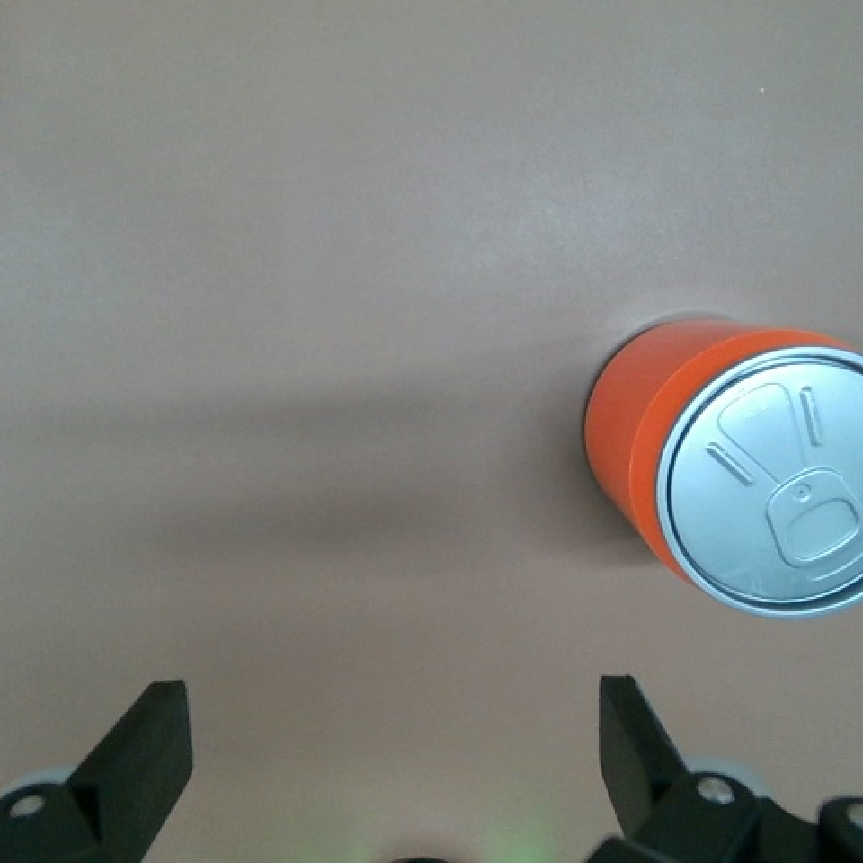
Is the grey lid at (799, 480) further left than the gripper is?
Nope.

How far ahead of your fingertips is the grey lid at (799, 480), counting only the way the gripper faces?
24.1 cm.

